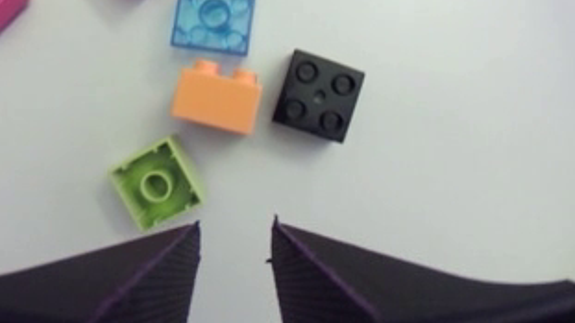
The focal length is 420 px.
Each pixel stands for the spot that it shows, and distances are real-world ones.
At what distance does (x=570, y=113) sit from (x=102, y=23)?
0.25 meters

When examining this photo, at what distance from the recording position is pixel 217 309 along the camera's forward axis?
0.663ft

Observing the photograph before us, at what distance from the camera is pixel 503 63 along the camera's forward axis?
0.631 ft

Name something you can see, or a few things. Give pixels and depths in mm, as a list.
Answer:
- lime-green small square plastic brick (158, 181): 184 mm

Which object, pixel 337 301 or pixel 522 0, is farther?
pixel 522 0

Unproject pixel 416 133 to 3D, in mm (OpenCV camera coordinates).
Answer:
(62, -12, 194)

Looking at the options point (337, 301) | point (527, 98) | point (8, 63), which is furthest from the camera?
point (527, 98)

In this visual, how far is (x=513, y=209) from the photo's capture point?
0.20 metres

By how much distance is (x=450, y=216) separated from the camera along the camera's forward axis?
20.2 centimetres

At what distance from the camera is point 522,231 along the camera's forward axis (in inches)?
8.18

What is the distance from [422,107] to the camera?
19.3cm

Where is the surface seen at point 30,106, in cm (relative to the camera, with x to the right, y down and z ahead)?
(-12.7, -2.6, 18.0)

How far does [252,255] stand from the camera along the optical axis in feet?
0.65

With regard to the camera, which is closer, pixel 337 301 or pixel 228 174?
pixel 337 301

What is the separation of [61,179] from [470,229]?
8.25 inches

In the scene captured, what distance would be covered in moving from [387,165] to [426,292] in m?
0.14

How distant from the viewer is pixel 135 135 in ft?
0.61

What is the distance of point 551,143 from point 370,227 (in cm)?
11.4
